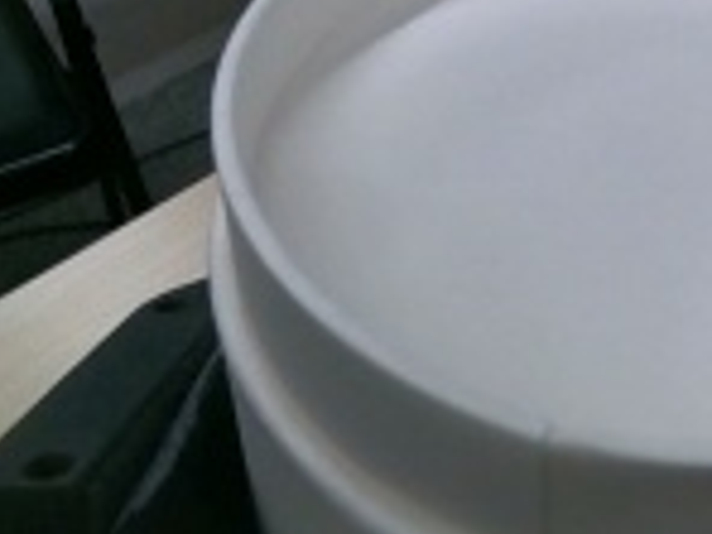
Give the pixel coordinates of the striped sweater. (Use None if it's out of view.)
None
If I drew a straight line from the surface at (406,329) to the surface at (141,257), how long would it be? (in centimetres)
Straight-line distance, the surface at (406,329) to the surface at (141,257): 43.7 cm.
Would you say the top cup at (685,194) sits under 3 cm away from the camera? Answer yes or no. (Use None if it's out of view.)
No.
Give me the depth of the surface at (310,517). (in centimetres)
Looking through the camera, the surface at (310,517) is about 6.8 cm away.
